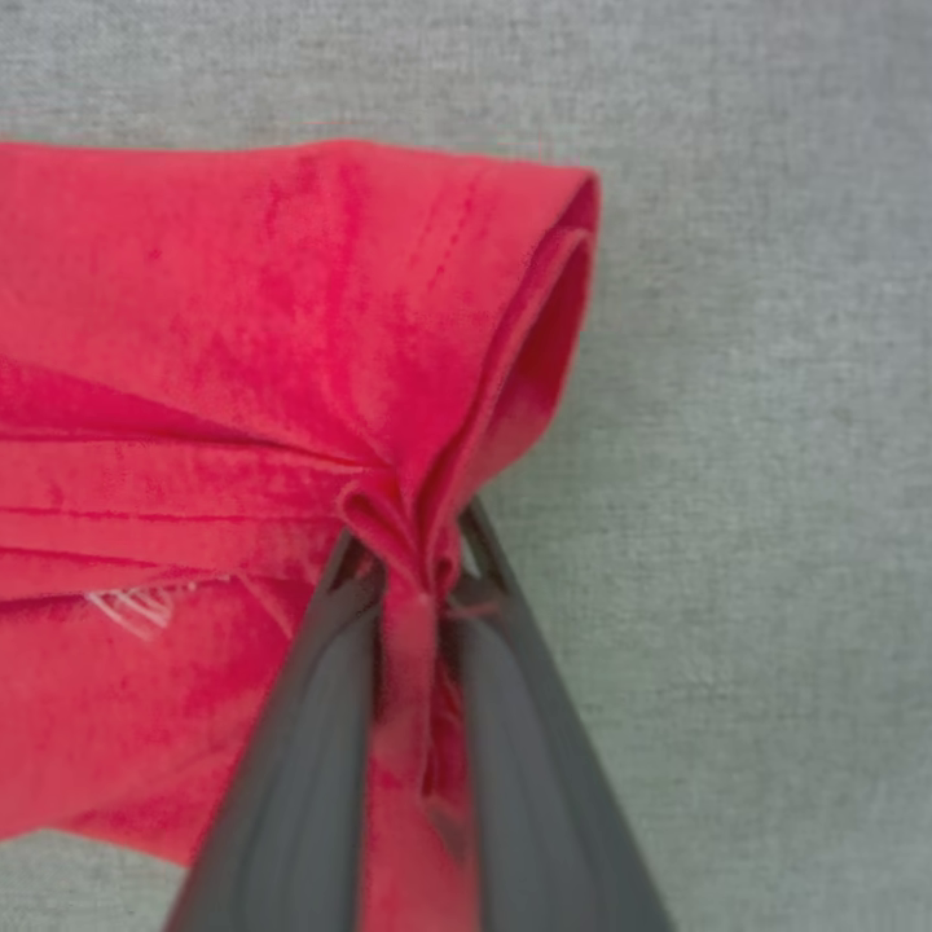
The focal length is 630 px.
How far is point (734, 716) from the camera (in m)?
0.133
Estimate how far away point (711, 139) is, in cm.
12.7
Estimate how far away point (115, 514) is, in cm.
11.5
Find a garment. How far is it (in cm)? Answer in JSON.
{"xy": [40, 454], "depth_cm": 11.5}
